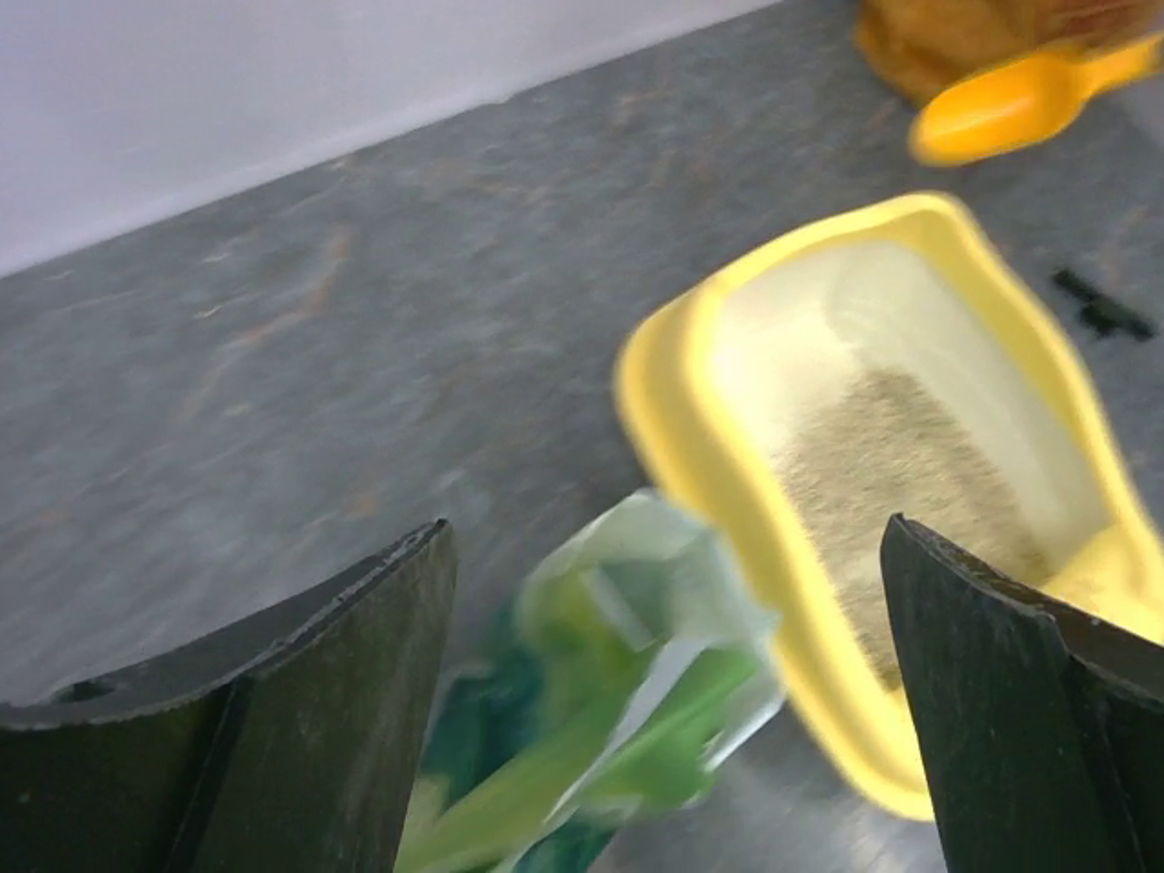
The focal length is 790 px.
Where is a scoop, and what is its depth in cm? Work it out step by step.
Location: (1006, 108)
Edges: (1024, 57), (1055, 133)
Apparent span = sqrt((1055 - 1024)^2 + (133 - 57)^2) = 82 px
Physical span ≈ 5.9 cm
Depth = focal length * physical span / apparent span = 790 * 5.9 / 82 = 56.8 cm
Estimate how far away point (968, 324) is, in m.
0.586
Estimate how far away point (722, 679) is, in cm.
26.0
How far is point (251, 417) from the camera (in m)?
0.525
